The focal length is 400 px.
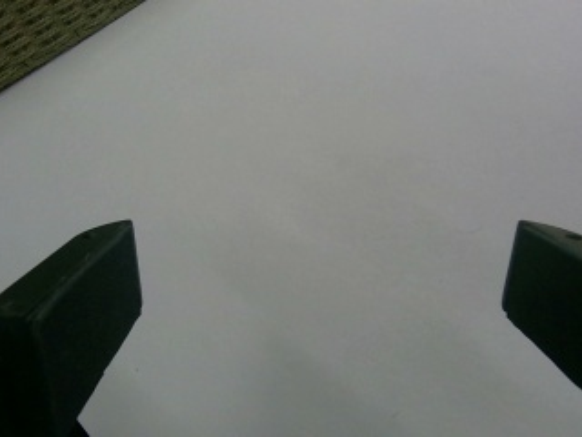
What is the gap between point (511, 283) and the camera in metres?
0.094

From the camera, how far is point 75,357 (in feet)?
0.221

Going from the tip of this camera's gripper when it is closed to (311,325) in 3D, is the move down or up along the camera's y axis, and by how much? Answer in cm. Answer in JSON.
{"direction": "down", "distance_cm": 4.9}

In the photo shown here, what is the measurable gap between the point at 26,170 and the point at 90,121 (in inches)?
2.37

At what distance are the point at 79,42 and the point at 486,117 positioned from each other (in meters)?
0.366

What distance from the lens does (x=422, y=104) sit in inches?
10.91

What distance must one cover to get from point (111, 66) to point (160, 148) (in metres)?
0.123

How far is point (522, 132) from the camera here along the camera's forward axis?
254 millimetres

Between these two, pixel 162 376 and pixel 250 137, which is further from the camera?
pixel 250 137

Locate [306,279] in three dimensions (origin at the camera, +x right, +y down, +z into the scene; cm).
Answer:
(0.8, 3.4, 21.8)

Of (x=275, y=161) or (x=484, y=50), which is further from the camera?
(x=484, y=50)

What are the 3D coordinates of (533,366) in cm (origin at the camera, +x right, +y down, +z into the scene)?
(11.1, 6.8, 18.2)

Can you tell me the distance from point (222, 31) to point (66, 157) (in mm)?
174

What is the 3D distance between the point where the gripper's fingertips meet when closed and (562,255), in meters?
0.058

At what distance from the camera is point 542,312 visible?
3.38 inches

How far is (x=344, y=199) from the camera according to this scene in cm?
24.3

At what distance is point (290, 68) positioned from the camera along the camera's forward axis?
1.036 ft

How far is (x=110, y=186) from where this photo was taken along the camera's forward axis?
272mm

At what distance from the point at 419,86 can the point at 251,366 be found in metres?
0.222

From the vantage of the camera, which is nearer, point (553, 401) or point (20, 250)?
point (553, 401)

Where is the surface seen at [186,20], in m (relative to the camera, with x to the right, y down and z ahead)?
(-0.099, -0.187, 0.371)

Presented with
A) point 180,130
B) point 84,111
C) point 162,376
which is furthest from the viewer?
point 84,111

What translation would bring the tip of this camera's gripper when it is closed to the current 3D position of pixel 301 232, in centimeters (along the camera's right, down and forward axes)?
(-0.1, 0.2, 12.2)

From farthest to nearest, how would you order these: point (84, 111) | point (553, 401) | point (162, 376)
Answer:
point (84, 111), point (162, 376), point (553, 401)

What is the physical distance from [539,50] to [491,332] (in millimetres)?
222

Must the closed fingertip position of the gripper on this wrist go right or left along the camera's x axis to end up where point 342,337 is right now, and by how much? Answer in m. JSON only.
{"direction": "right", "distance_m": 0.019}

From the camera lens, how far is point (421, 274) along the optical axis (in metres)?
0.212
